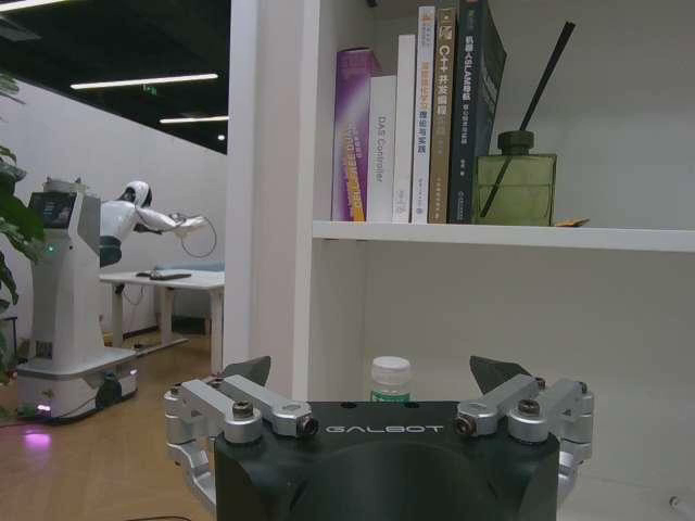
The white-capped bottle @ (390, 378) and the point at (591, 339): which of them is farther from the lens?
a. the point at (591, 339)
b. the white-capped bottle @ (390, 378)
a

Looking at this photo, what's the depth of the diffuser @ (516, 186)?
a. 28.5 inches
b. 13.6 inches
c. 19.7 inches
c

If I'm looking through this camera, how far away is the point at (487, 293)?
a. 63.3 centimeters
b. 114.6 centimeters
a

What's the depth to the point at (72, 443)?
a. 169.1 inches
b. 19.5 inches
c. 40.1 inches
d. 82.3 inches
d

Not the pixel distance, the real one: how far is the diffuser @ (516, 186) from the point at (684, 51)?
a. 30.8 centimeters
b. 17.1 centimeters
a

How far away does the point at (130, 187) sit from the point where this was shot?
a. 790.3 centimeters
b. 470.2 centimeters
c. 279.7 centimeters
c

